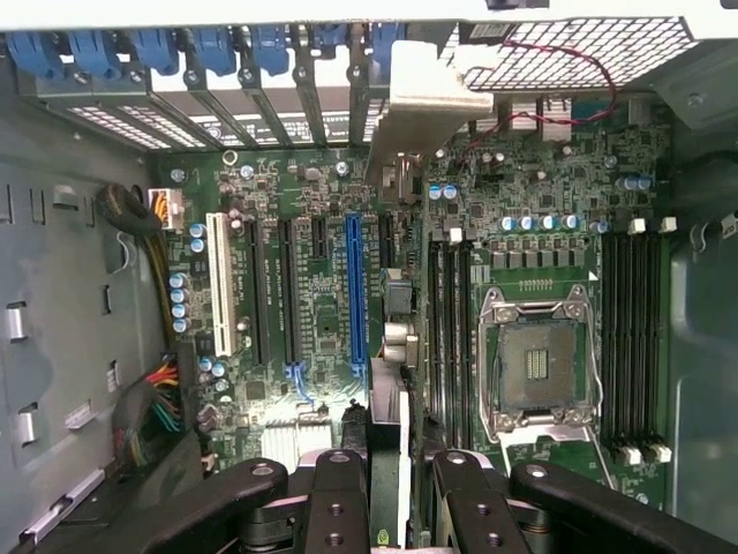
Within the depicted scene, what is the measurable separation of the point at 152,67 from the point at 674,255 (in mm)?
311

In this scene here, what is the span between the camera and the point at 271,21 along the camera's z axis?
0.128 m

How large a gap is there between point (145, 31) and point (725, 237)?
0.300 m

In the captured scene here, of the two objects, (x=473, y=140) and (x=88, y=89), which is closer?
(x=88, y=89)

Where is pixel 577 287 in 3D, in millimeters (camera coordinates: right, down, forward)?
(135, 4, 293)

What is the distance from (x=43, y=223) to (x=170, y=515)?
151mm

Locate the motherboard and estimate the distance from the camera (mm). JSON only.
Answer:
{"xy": [542, 185], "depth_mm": 286}

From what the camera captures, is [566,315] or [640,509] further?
[566,315]

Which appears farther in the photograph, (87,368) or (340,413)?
(340,413)

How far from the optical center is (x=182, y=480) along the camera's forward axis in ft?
0.790

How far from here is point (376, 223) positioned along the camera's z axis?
283 millimetres

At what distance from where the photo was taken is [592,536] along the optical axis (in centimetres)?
8.7

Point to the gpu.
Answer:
[422, 115]

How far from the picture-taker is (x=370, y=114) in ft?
0.693

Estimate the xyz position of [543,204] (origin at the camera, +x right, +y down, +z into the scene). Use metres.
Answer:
(0.111, -0.049, 0.287)

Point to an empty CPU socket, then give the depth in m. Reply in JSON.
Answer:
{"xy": [537, 369], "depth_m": 0.295}

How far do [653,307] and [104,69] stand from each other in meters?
0.322

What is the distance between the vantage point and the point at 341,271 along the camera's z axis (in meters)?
0.285

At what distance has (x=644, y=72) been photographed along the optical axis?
8.73 inches

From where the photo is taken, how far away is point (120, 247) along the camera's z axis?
0.784 ft
